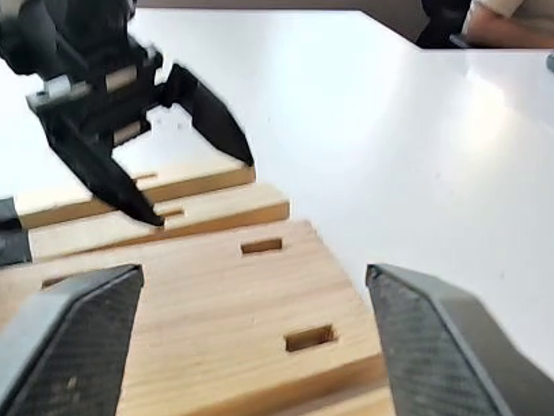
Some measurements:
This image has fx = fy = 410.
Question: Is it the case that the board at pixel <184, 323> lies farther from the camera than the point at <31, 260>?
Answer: No.

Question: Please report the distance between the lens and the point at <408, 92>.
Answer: 65.4 cm.

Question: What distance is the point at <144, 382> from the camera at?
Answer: 21.0 cm.

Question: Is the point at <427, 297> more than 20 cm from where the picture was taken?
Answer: No.

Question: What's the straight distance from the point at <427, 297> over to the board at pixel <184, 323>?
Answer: 19.8 cm.

